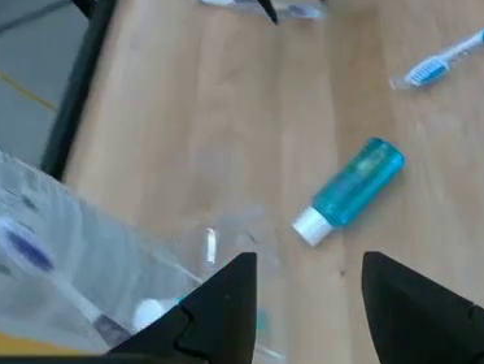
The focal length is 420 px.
- end effector tip to the white cap located at [312, 225] distance: 7 inches
